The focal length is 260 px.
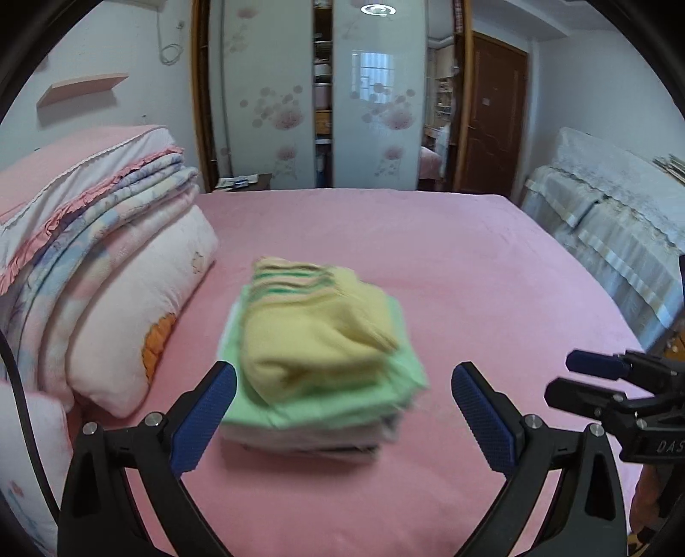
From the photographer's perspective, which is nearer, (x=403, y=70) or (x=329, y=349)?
(x=329, y=349)

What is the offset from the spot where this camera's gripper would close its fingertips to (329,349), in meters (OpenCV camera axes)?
(-0.010, 0.017, 0.099)

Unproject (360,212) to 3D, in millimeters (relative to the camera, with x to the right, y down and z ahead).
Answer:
(86, -340, 1102)

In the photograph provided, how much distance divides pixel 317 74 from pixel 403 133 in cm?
79.6

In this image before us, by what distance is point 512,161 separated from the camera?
90.09 inches

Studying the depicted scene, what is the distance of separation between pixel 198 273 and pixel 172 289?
134mm

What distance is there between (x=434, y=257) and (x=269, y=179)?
4.681 ft

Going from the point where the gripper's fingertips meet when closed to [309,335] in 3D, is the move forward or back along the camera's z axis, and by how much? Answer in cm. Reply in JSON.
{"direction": "forward", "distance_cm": 10.9}

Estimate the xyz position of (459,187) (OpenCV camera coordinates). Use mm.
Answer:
(1016, -885, 1977)

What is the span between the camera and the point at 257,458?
350mm

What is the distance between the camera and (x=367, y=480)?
334 mm

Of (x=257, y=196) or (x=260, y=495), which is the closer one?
(x=260, y=495)

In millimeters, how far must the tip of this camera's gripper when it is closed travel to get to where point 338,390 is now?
129

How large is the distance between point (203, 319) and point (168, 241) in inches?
8.24

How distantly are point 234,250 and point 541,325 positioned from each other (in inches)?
39.12

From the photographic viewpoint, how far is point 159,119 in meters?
1.079

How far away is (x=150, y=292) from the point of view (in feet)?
1.432

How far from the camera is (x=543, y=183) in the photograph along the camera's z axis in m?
1.396

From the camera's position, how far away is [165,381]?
442 mm

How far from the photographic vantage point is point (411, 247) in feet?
2.852

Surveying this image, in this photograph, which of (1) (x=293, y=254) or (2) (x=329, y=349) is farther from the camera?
(1) (x=293, y=254)

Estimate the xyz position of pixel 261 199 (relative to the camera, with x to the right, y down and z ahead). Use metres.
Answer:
(-0.403, -0.462, 1.238)

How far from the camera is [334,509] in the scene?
0.291 meters

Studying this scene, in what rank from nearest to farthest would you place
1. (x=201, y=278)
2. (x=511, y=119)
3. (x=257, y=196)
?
(x=201, y=278), (x=257, y=196), (x=511, y=119)

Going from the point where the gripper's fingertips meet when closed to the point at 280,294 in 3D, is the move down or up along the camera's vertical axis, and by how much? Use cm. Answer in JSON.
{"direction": "up", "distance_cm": 3.1}

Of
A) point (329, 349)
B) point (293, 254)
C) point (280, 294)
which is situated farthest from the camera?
point (293, 254)

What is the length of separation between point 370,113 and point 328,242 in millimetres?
1354
